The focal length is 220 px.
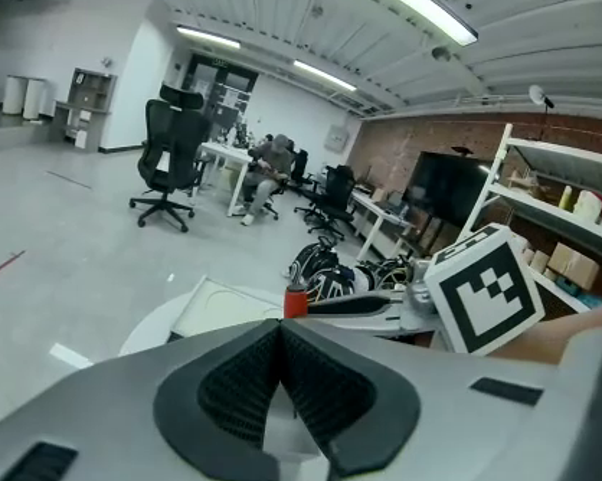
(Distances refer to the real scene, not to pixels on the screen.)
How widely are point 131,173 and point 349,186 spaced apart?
10.111ft

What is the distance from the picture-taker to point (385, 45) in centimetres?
210.8

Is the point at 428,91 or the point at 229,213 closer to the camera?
the point at 229,213

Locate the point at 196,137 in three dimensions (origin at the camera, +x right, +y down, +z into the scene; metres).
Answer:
(-0.759, -0.752, 1.368)

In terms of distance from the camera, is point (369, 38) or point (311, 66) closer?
point (369, 38)

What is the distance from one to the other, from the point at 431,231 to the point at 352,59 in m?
2.865

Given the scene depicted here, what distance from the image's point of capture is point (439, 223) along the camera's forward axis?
2.183m

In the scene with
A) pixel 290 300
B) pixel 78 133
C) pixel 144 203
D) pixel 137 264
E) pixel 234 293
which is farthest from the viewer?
pixel 78 133

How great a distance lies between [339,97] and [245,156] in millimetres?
3187

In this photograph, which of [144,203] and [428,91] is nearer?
[144,203]

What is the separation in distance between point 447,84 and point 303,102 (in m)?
2.855

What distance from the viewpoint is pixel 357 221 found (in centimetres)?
407.2

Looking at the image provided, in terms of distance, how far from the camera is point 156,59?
242.4cm

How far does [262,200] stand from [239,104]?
3142 mm

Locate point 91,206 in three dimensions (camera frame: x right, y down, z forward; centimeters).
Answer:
(-176.6, -24.2, 134.1)

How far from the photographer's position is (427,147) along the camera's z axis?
2.961 meters

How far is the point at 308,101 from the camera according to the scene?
417.6 centimetres

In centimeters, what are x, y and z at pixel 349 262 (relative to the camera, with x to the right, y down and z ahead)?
(59.0, 27.7, 267.5)

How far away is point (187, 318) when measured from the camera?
0.999ft

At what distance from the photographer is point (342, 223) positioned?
167.98 inches

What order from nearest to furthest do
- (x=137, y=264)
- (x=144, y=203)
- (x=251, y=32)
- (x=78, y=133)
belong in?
(x=137, y=264), (x=144, y=203), (x=78, y=133), (x=251, y=32)

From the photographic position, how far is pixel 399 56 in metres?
2.249

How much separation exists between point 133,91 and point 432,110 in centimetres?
471.9
